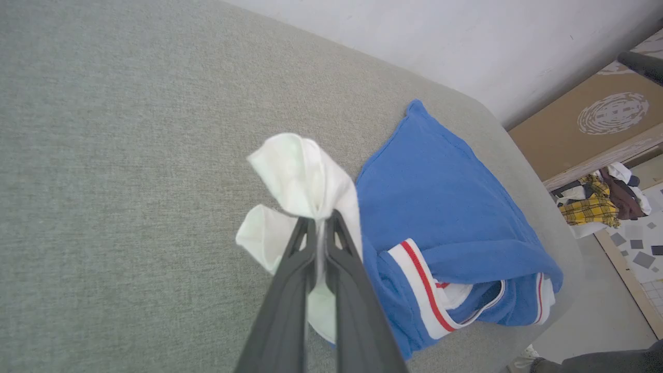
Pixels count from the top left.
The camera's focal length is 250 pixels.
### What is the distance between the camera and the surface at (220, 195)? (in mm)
169

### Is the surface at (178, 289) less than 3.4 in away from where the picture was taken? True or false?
false

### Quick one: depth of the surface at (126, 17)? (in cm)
21.8

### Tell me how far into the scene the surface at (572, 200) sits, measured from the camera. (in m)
1.248

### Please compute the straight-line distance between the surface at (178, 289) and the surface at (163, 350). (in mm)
29

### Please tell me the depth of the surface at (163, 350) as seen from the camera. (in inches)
5.0

